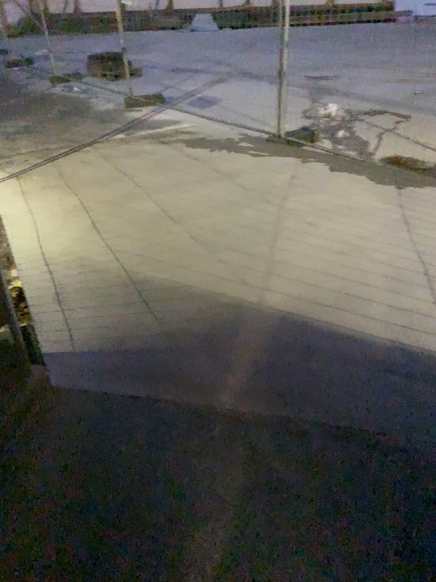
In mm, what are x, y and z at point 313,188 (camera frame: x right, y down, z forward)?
(854, -850, 4262)

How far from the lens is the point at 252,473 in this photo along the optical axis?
1.64 m

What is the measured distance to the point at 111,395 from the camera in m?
2.00

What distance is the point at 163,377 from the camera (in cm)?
210

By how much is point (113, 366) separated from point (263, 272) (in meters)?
1.17

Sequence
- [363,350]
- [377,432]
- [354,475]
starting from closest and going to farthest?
[354,475], [377,432], [363,350]

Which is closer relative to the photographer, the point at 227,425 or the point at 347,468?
the point at 347,468

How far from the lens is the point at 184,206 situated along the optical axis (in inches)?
160

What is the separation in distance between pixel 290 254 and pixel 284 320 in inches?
31.6

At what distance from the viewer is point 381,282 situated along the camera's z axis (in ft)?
9.16

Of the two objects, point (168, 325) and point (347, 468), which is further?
point (168, 325)

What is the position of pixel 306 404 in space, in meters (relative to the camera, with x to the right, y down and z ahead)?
(0.36, 0.48, 1.91)

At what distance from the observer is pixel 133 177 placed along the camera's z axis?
16.0 ft

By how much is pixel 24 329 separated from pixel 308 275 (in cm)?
162

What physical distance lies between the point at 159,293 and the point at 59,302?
0.57 m

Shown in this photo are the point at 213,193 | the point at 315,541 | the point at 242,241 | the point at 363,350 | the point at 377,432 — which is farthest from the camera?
the point at 213,193

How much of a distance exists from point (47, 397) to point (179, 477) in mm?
712

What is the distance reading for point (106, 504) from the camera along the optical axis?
156cm

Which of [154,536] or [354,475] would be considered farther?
[354,475]

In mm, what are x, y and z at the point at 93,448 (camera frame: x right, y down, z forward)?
(-455, 599, 1766)

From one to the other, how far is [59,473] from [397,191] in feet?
11.7

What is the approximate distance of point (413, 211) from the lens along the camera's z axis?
3.74 meters

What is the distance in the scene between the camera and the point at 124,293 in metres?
2.81
